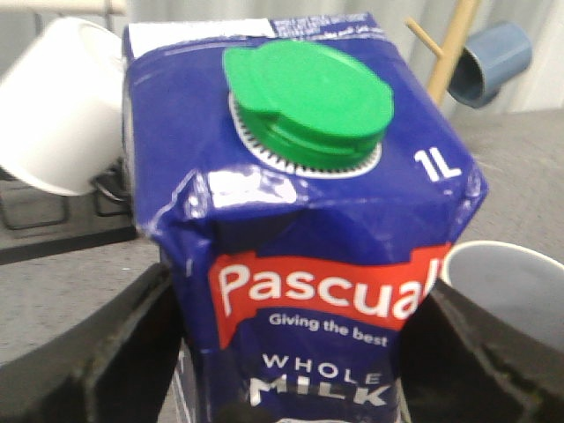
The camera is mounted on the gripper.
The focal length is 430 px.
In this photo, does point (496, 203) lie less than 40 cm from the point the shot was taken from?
Nope.
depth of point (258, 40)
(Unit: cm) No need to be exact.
9 cm.
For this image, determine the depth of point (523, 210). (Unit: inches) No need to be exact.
20 in.
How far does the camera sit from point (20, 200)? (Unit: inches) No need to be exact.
15 in.
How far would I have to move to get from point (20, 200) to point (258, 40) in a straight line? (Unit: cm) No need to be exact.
37 cm.
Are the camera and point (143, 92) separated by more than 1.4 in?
Yep.
